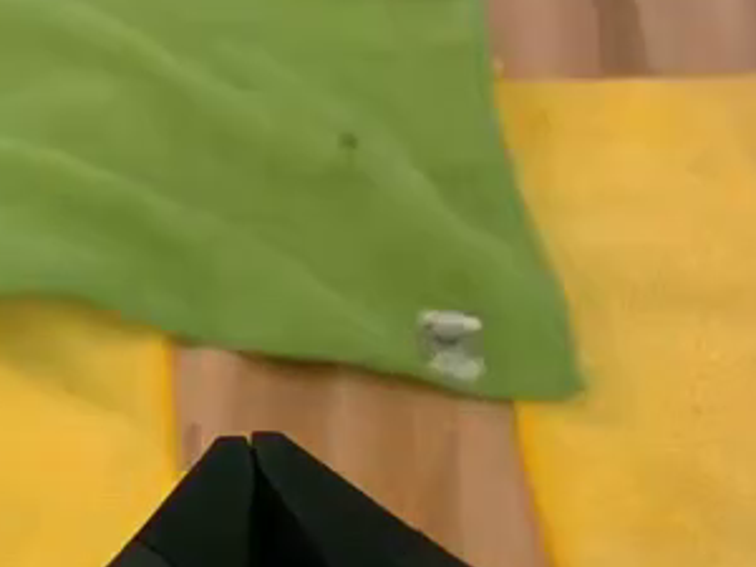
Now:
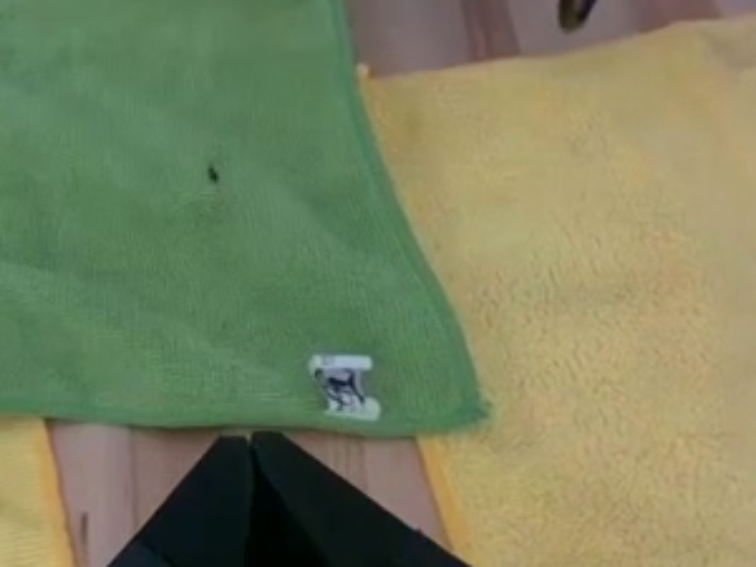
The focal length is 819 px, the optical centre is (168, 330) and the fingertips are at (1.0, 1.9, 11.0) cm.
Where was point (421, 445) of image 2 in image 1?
[518, 409]
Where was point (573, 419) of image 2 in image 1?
[667, 405]
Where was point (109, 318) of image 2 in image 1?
[236, 253]
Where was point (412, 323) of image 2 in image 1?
[519, 299]
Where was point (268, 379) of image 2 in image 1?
[378, 327]
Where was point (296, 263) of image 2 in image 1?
[415, 229]
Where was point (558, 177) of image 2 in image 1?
[678, 189]
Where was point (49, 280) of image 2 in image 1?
[185, 213]
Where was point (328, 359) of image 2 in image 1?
[438, 316]
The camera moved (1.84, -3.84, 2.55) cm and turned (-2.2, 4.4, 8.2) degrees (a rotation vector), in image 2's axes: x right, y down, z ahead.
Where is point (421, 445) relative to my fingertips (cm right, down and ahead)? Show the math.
Same point in image 1: (518, 409)
Lens distortion: small
Corrected for the turn = (518, 409) rotated by (2.2, -4.4, -8.2) degrees = (451, 331)
Shift in y = 331 − 445 = -114 px
Pixels from centre = 331 − 330 = 1 px
Depth = (focal length × move down − pixels from centre × move ahead) / shift = (819 × (-3.84) − 1 × 2.55) / (-114) = (-3144.96 − 2.55) / (-114) = -3147.51 / (-114) = 27.6 cm
Right of the camera = (x − centre x) × depth / focal length = (421 − 168) × 27.6 / 819 = 8.5 cm
Down from the camera = (y − centre y) × depth / focal length = (445 − 330) × 27.6 / 819 = 3.9 cm
From the fingertips = (right, down, depth) − fingertips = (8.5, 3.9, 27.6) − (1.0, 1.9, 11.0) = (7.5, 2.0, 16.6) cm
If I closed now, would that point be between the fingertips? no
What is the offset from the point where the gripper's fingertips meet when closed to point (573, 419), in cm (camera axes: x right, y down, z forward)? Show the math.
Same point in image 1: (667, 405)
Lens distortion: small
Corrected for the turn = (667, 405) rotated by (2.2, -4.4, -8.2) degrees = (587, 307)
Shift in y = 307 − 419 = -112 px
Pixels from centre = 307 − 330 = -23 px
Depth = (focal length × move down − pixels from centre × move ahead) / shift = (819 × (-3.84) − (-23) × 2.55) / (-112) = (-3144.96 − (-58.65)) / (-112) = -3086.31 / (-112) = 27.6 cm
Right of the camera = (x − centre x) × depth / focal length = (573 − 168) × 27.6 / 819 = 13.6 cm
Down from the camera = (y − centre y) × depth / focal length = (419 − 330) × 27.6 / 819 = 3.0 cm
From the fingertips = (right, down, depth) − fingertips = (13.6, 3.0, 27.6) − (1.0, 1.9, 11.0) = (12.6, 1.1, 16.6) cm
If I closed now, would that point be between the fingertips? no
